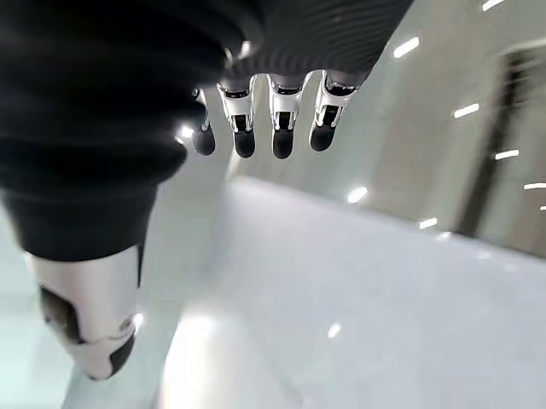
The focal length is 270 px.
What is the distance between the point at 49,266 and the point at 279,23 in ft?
0.26

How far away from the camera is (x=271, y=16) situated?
6.6 cm

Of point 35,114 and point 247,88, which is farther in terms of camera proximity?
point 247,88

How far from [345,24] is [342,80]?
33 millimetres

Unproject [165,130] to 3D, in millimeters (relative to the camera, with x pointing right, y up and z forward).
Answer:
(-21, 19, 61)

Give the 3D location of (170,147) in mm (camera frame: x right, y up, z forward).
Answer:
(-21, 16, 64)

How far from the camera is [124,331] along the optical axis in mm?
80

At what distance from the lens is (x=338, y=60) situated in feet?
0.28

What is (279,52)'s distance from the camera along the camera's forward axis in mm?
77

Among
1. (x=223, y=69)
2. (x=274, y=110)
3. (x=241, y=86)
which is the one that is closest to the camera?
(x=223, y=69)

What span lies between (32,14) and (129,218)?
39mm

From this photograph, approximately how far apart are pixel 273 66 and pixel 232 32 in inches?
0.94

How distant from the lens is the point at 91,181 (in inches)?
2.04

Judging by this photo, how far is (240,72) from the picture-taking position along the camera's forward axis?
0.272 feet

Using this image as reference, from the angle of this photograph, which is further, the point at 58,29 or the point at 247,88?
the point at 247,88

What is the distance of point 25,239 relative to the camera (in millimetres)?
60

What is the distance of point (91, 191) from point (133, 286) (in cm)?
3.4

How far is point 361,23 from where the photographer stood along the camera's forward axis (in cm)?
7.4

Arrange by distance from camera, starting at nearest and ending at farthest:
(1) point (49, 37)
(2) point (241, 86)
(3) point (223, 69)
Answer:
(1) point (49, 37), (3) point (223, 69), (2) point (241, 86)

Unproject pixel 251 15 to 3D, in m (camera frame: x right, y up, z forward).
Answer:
(-0.002, 0.047, 0.063)

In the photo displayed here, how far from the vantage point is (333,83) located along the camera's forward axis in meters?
0.12

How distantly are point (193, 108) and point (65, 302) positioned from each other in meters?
0.06

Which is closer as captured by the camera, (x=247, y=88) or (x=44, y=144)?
(x=44, y=144)
